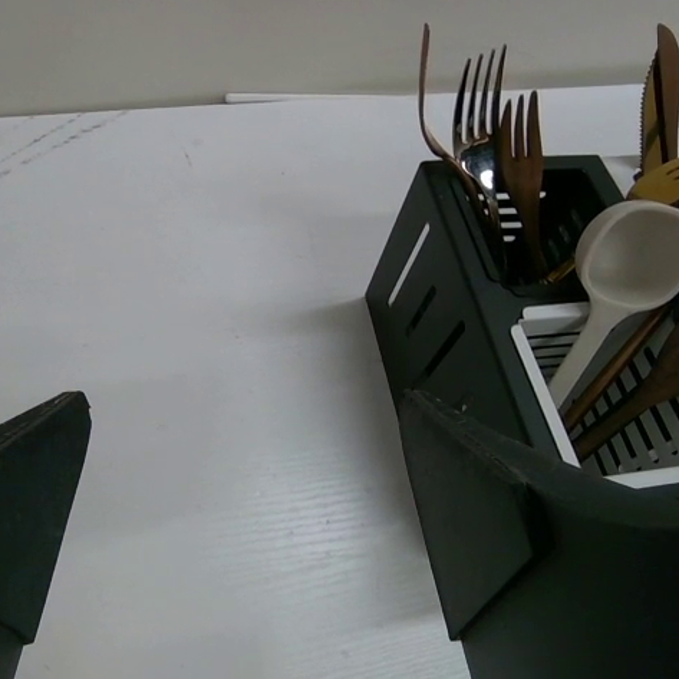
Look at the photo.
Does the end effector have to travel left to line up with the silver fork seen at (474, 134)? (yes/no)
no
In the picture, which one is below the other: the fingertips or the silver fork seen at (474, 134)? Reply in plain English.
The fingertips appear below the silver fork seen at (474, 134) in the picture.
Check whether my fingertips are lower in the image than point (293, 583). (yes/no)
No.
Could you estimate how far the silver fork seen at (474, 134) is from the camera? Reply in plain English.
The depth is 287 millimeters.
